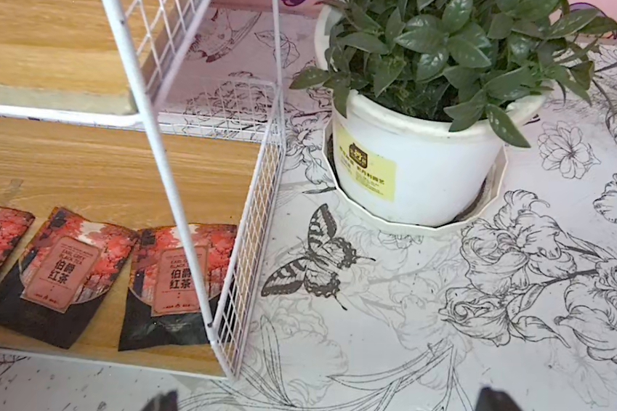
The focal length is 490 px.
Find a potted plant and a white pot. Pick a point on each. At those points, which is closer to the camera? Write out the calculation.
Potted plant: at (448, 27), depth ≈ 26.4 cm
White pot: at (409, 165), depth ≈ 33.8 cm
Depths: 26.4 < 33.8
Closer: potted plant
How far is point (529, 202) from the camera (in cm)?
43.6
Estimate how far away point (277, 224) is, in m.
0.419
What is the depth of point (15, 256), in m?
0.383
